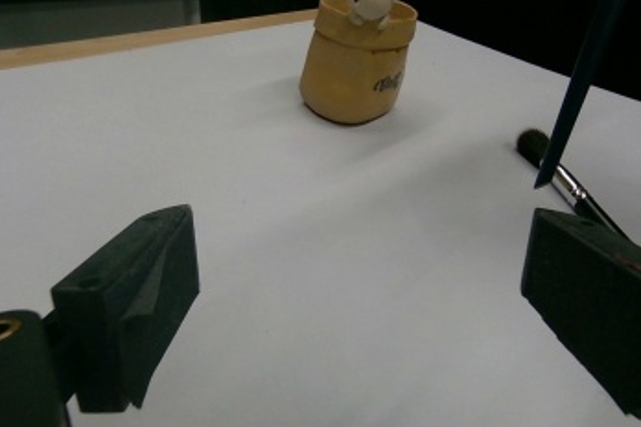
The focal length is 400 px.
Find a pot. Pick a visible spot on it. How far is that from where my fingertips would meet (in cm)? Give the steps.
Where the fingertips would meet: at (355, 235), depth ~ 11.4 cm
Pot: at (354, 63), depth ~ 28.2 cm
Forward = object depth - fingertip depth = 28.2 - 11.4 = 16.8 cm
Right of the fingertips ~ 1.4 cm
Down from the fingertips ~ -11.0 cm
Straight-line distance = sqrt(forward**2 + right**2 + down**2) = sqrt(16.8**2 + 1.4**2 + (-11.0)**2) = 20.1 cm
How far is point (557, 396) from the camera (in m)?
0.165
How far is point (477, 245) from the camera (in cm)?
22.9
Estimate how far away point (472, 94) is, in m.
0.391
